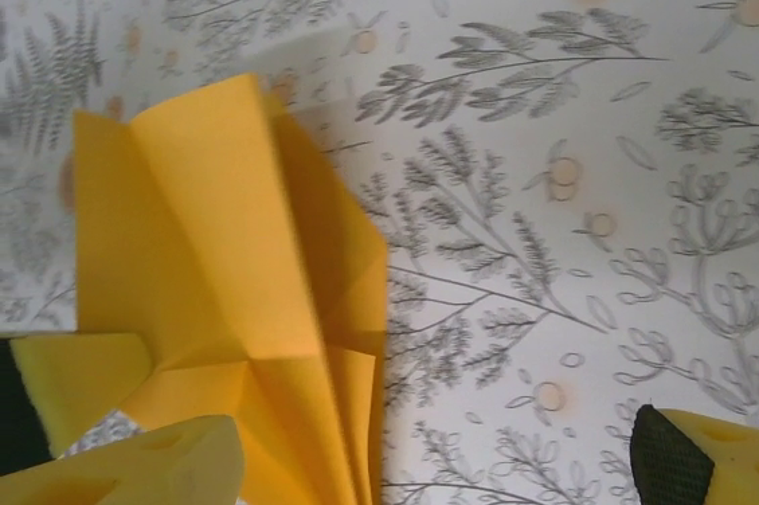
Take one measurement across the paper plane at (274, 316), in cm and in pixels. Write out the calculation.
Real span ≈ 10.1 cm
Edges: (78, 322), (384, 314)
Apparent span = √((384 - 78)² + (322 - 314)²) = 306 px
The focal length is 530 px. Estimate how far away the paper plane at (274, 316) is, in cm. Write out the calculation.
Depth = focal length × real span / apparent span = 530 × 10.1 / 306 = 17.5 cm
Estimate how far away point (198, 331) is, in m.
0.187
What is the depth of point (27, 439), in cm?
14.0
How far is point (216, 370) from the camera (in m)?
0.187
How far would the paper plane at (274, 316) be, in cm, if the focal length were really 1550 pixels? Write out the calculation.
Depth = focal length × real span / apparent span = 1550 × 10.1 / 306 = 51.2 cm
